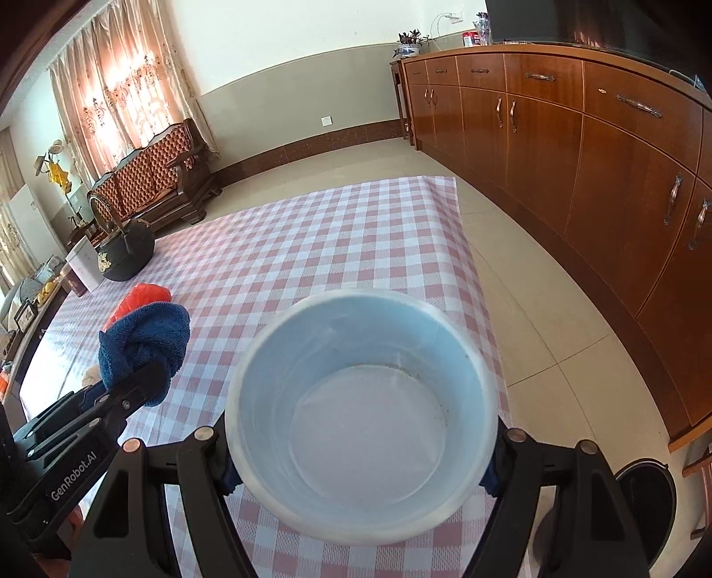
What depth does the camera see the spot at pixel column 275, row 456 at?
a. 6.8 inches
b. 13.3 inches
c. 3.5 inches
c.
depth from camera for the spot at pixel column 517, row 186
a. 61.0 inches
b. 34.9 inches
b.
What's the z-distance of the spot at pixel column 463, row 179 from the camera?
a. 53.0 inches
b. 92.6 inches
a.
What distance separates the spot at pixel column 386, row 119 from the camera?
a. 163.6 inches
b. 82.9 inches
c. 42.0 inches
b.
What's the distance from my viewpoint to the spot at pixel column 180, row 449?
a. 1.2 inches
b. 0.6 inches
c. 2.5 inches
c.
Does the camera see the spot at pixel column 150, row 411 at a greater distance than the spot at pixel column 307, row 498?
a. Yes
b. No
a.
